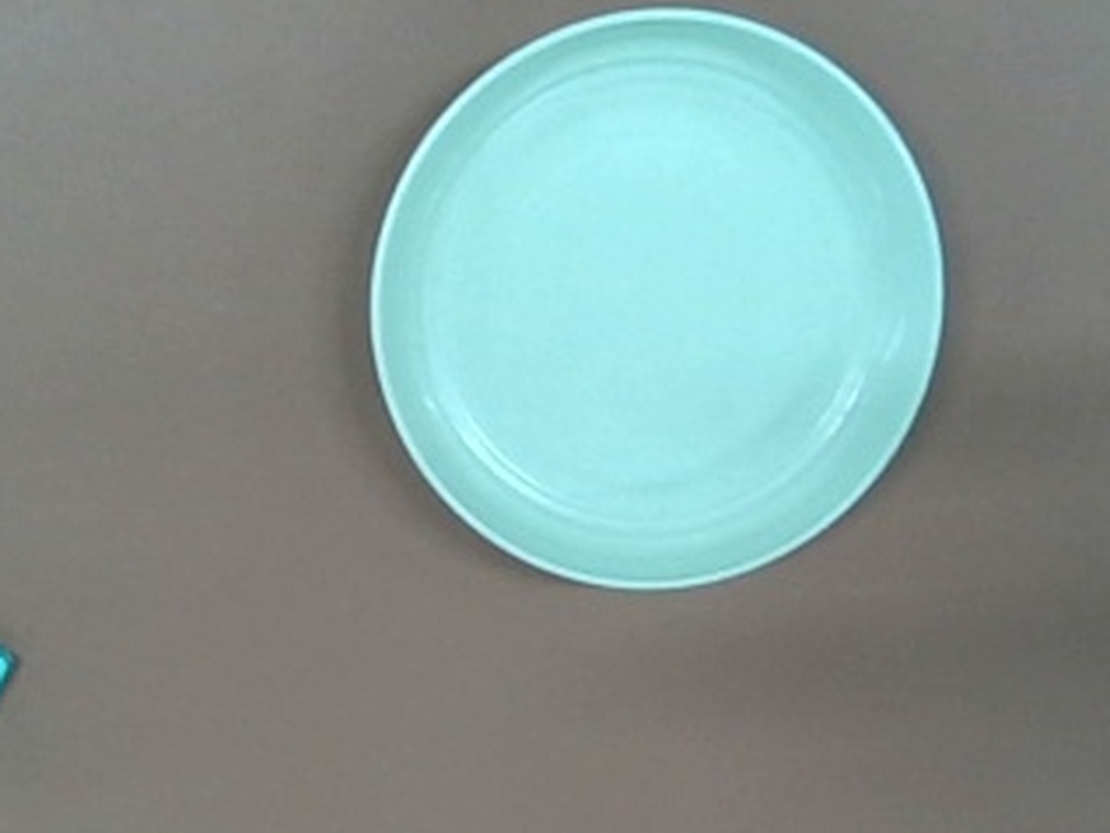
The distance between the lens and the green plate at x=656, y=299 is 48.7cm.
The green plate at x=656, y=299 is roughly 19.9cm across.
